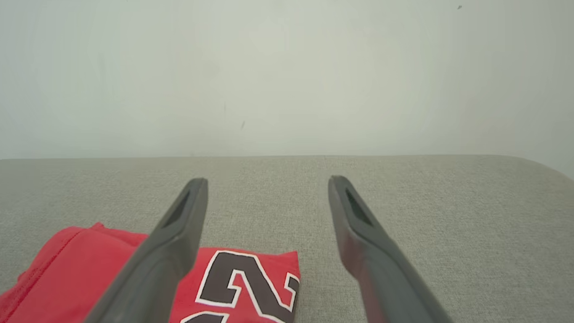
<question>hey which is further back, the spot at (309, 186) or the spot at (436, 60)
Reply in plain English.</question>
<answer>The spot at (436, 60) is more distant.</answer>
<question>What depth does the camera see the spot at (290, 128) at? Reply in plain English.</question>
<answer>Estimated at 61 centimetres.</answer>
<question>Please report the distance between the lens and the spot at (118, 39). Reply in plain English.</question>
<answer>Around 56 centimetres.</answer>
